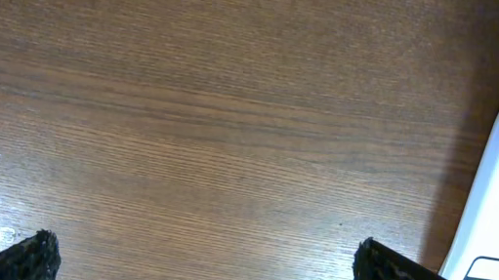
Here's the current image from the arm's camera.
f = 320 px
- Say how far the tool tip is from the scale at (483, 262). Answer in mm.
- 223 mm.
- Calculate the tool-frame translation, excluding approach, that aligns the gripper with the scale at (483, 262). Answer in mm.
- 184 mm to the right, 94 mm down.
